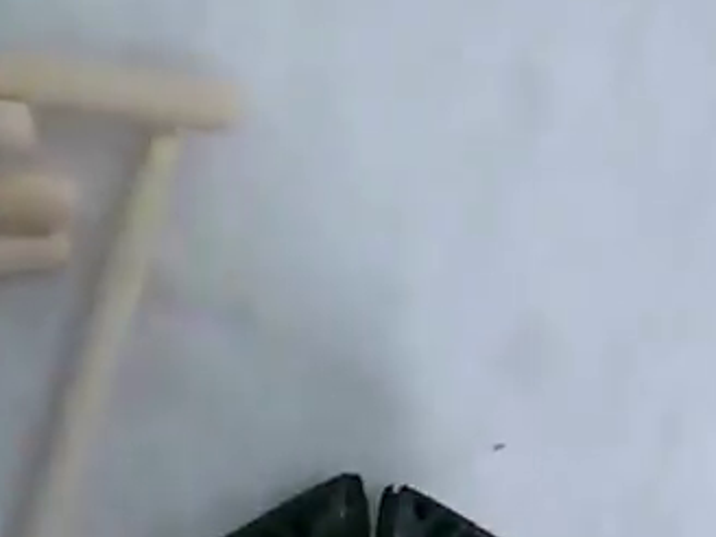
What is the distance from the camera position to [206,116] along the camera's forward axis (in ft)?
0.42

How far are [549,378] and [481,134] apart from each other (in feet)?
0.12

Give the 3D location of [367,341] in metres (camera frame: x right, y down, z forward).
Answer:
(0.001, 0.010, 0.138)

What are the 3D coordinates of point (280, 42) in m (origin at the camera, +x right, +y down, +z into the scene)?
(-0.010, -0.029, 0.132)

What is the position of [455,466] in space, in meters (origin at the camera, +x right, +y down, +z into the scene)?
(0.014, 0.029, 0.142)

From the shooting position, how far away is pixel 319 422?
0.454ft

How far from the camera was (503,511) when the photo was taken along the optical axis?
14.3cm

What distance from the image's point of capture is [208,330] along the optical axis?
0.441 feet

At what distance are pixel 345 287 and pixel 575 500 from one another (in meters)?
0.05

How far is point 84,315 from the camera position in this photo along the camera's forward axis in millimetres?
131

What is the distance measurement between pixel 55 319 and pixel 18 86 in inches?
1.16

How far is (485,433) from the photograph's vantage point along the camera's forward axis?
0.14 metres

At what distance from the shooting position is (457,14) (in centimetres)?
13.5

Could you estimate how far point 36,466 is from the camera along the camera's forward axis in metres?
0.13

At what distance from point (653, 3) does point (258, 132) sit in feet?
0.19

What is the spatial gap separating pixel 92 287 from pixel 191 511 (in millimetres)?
34

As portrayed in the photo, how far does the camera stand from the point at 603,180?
0.14 metres

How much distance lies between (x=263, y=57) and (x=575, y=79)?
4.3 centimetres
